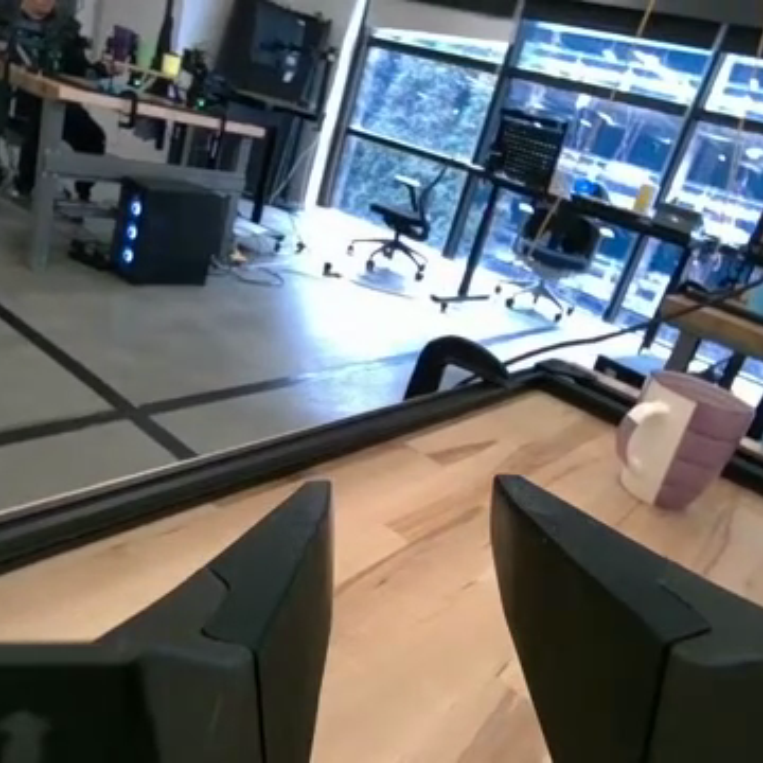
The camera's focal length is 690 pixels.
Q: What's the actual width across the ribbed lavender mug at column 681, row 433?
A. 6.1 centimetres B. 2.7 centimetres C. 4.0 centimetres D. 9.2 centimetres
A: D
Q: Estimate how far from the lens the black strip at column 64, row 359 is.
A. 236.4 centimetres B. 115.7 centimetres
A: A
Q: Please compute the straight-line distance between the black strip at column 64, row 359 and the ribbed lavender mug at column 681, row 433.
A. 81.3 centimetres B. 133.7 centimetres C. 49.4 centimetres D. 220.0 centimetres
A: D
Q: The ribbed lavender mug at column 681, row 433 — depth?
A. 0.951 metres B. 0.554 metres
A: B
